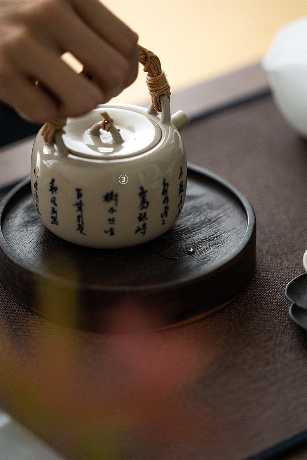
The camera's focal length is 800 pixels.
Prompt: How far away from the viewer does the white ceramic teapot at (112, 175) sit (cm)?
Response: 50.0 cm

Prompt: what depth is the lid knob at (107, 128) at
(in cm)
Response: 51.5 cm

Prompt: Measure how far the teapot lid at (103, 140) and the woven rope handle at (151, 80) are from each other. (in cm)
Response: 5.1 cm

